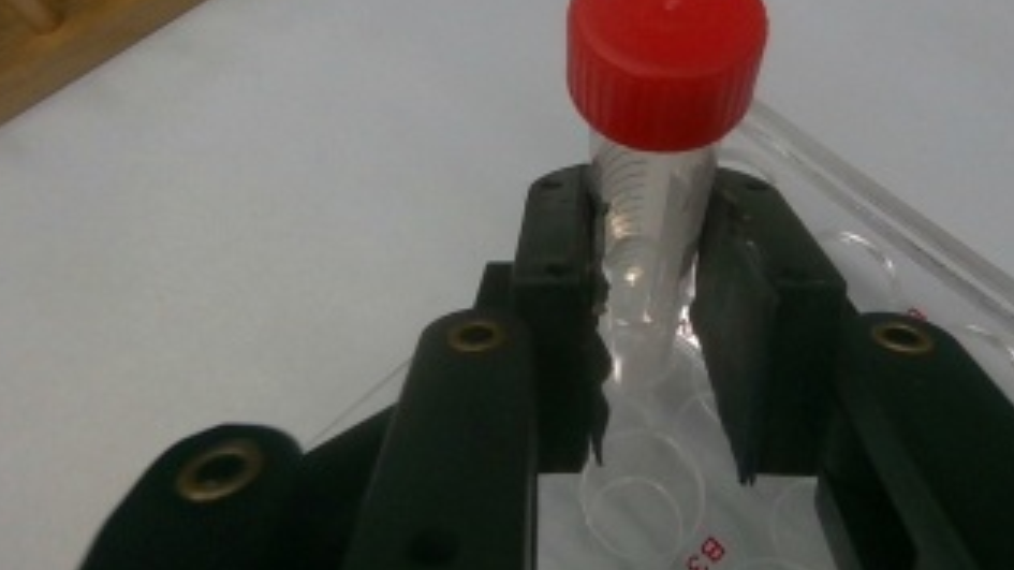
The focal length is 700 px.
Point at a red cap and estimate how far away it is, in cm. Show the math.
Pixel: (667, 8)
Endpoints: (568, 48), (761, 48)
Size in the image = 761 - 568 = 193 px
Actual size ≈ 1.6 cm
Distance = focal length · actual size / size in the image = 700 · 1.6 / 193 = 5.8 cm
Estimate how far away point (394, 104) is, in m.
0.230
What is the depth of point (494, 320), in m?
0.072
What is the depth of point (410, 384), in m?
0.063
